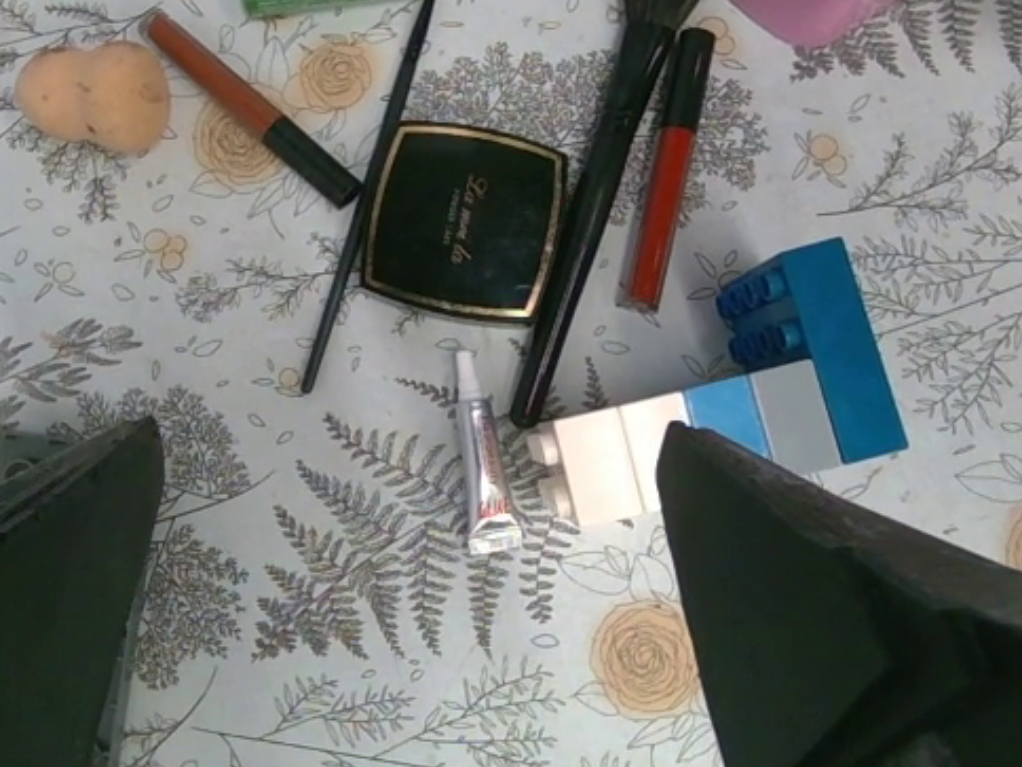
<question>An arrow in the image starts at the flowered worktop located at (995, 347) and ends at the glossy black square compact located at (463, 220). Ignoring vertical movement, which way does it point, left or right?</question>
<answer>left</answer>
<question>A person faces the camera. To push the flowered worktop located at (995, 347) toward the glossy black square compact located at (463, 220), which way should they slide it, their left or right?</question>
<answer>right</answer>
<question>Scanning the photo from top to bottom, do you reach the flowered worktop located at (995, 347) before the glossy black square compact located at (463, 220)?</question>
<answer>no</answer>
